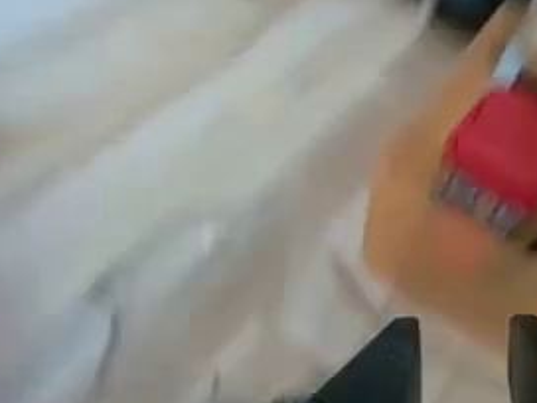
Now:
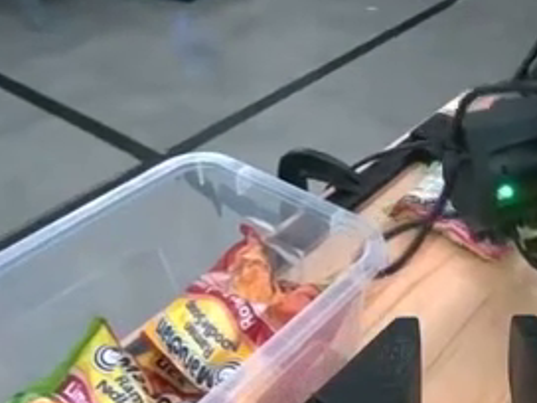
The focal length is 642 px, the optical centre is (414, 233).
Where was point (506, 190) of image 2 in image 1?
out of view
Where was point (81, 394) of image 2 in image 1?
out of view
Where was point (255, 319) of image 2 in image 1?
out of view
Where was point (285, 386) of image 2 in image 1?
out of view
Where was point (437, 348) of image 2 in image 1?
[43, 39]
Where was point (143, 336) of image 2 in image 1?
out of view
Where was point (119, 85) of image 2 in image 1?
out of view
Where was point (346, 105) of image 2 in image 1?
out of view
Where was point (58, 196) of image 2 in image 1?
out of view
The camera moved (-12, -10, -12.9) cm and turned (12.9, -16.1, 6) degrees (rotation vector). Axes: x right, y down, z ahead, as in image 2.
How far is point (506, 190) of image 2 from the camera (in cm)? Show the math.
In image 1: out of view, so can't triangulate
Depth ~ 39.9 cm
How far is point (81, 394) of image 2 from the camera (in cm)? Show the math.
In image 1: out of view, so can't triangulate
Depth ~ 38.9 cm
